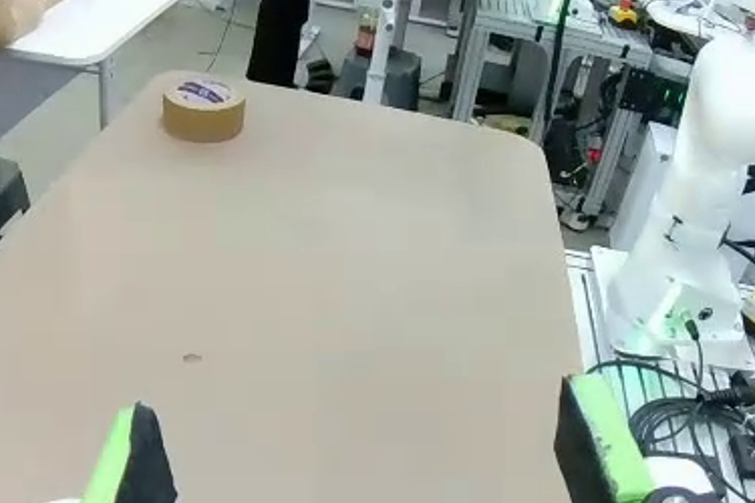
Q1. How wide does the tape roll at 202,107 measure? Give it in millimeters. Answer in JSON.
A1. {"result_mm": 103}

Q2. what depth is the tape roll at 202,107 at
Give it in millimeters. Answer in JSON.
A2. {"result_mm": 896}

